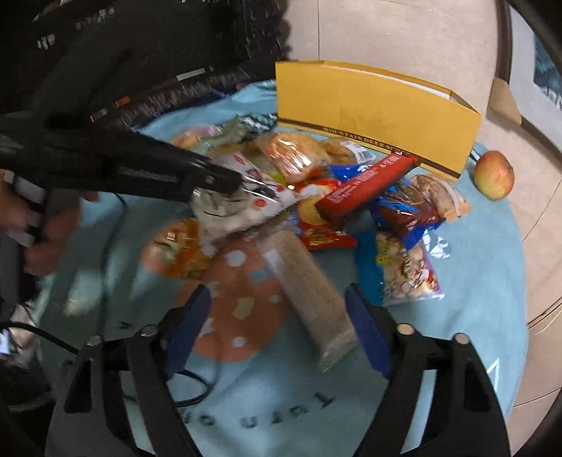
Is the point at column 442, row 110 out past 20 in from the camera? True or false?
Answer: false
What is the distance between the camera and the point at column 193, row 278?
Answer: approximately 16.9 cm
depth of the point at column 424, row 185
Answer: approximately 20.1 cm
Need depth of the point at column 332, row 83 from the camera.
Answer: approximately 25.7 cm
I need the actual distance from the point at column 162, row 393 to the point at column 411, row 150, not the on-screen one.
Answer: approximately 36.0 cm
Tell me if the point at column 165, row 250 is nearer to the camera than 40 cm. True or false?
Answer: true
